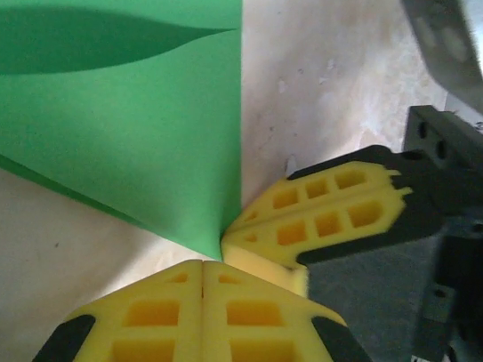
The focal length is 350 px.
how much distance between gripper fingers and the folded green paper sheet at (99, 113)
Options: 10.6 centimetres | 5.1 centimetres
5.1 centimetres
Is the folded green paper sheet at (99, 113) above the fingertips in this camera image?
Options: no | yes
yes
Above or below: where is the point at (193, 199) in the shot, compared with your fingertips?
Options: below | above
above
